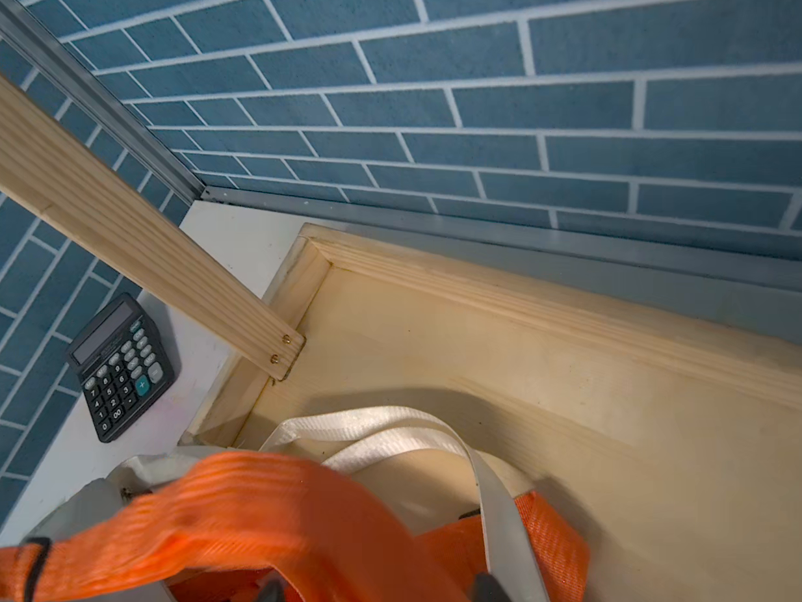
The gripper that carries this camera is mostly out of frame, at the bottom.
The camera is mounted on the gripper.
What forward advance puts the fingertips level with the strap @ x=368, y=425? Roughly 0.230 m.
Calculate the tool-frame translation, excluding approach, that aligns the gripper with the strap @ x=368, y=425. Left: 0.002 m, down: 0.127 m.
